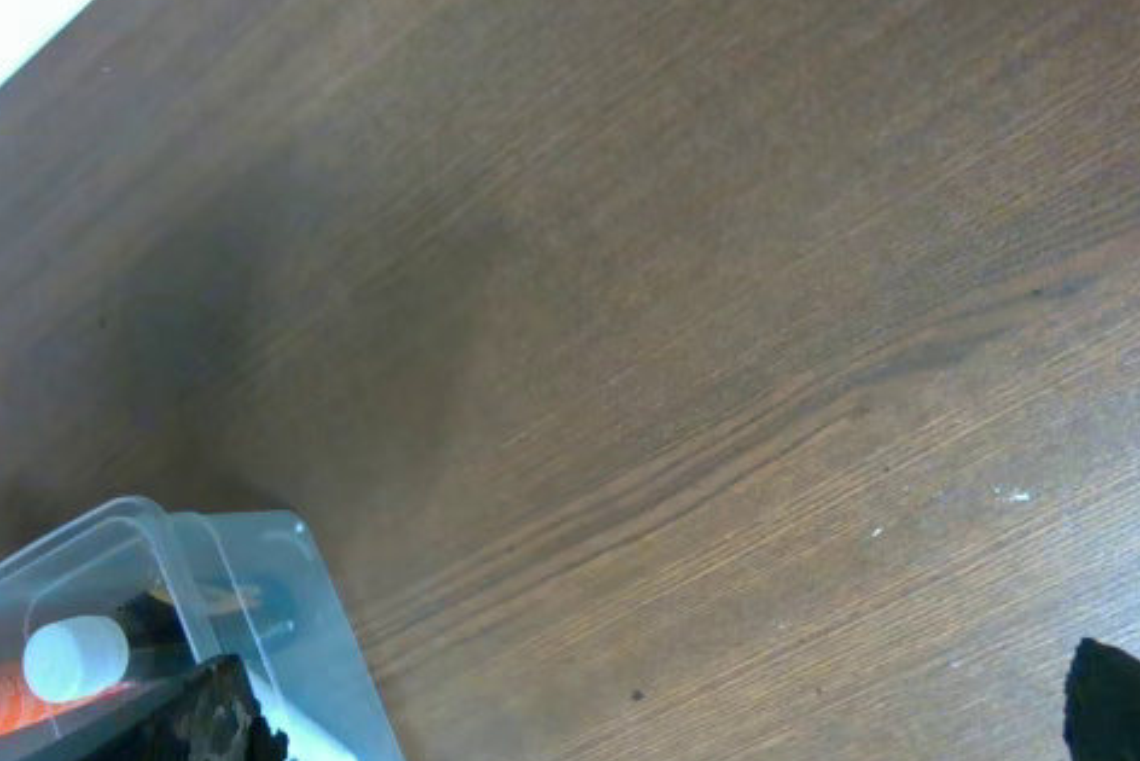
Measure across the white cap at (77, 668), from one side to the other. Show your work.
Real size: about 3.0 cm
Edges: (66, 619), (85, 697)
Size in pixels = sqrt((85 - 66)^2 + (697 - 619)^2) = 80 px
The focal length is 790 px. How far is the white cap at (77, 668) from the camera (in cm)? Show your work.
Distance from the camera = focal length * real size / size in pixels = 790 * 3.0 / 80 = 29.6 cm
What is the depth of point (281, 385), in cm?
40.5
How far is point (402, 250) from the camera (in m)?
0.387
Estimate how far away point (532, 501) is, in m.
0.366
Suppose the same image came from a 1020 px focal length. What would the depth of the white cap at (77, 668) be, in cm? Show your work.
Distance from the camera = focal length * real size / size in pixels = 1020 * 3.0 / 80 = 38.2 cm
